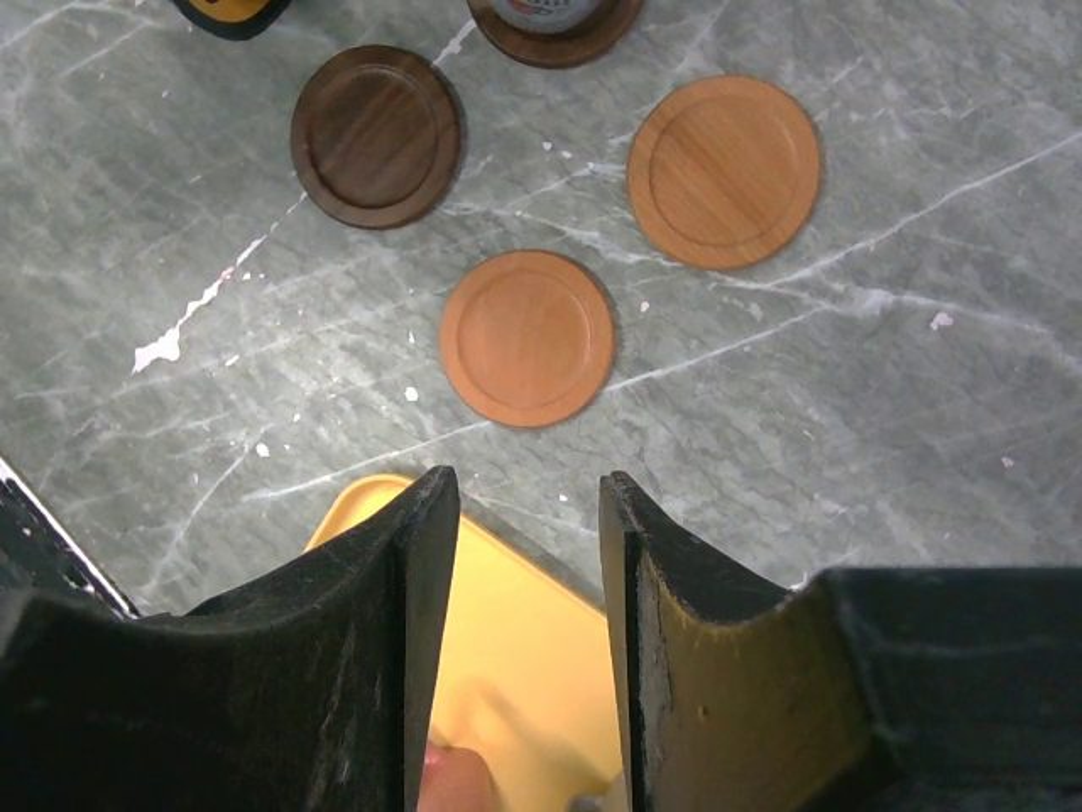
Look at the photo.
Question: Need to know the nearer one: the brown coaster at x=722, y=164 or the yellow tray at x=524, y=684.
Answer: the brown coaster

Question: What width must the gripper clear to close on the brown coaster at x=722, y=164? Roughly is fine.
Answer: approximately 9 cm

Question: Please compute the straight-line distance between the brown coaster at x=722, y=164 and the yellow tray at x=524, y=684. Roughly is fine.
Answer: approximately 29 cm

